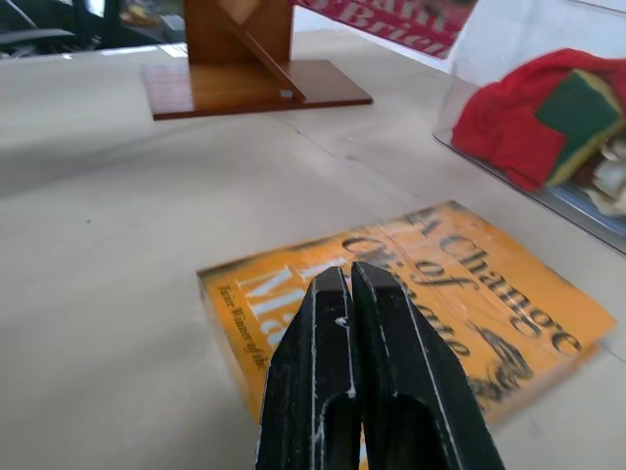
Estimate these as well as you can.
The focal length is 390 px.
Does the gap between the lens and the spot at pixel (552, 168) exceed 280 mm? Yes
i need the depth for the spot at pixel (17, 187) Roughly 337 mm from the viewpoint.
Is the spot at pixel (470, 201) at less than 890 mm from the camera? Yes
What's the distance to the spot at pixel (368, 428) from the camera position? About 66 mm from the camera.
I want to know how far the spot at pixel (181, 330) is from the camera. 245 mm from the camera.
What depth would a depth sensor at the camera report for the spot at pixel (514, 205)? The depth is 382 mm.
